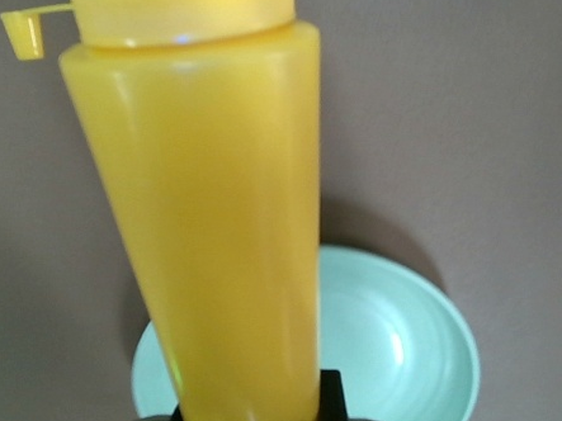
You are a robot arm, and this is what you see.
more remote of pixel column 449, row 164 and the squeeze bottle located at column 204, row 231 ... pixel column 449, row 164
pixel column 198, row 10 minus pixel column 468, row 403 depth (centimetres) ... -21.7
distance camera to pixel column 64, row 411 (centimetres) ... 33.1
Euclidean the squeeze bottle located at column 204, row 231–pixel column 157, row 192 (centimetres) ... 0.9
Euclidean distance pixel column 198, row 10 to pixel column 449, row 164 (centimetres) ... 21.2
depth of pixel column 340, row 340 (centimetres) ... 29.4
